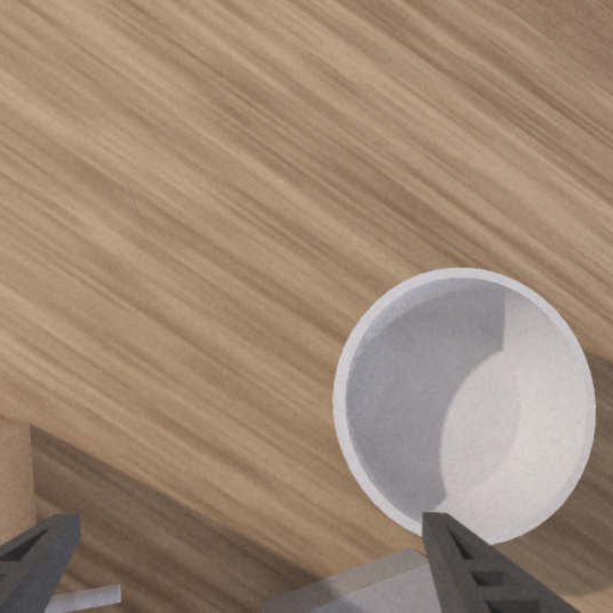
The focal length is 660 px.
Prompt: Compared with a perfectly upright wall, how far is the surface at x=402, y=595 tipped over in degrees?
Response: 90

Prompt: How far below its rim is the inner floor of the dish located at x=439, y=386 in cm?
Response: 3.3

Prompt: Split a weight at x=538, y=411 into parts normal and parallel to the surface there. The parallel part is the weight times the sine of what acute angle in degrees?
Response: 72

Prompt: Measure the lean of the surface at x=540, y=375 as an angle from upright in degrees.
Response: 17

